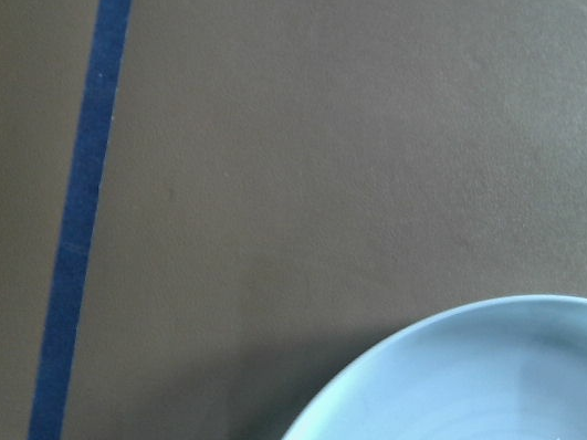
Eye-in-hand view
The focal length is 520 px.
From the viewpoint of this photo, the point at (153,360) is 16.6 centimeters away.
The depth of the point at (166,276) is 16.7 centimeters.
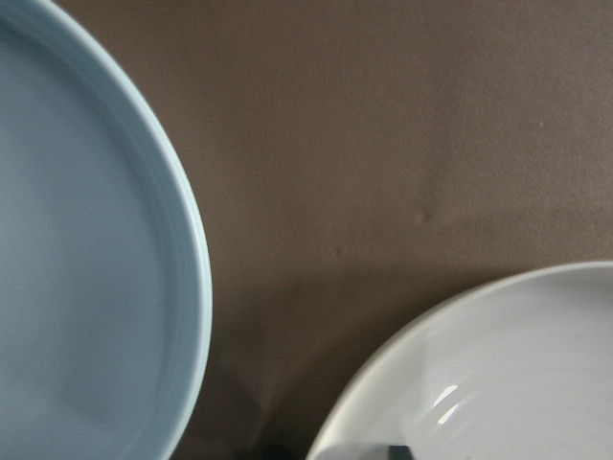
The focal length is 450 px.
From the viewpoint of this photo, the point at (19,323) is 13.4 centimeters away.
The depth of the point at (81,330) is 13.6 centimeters.
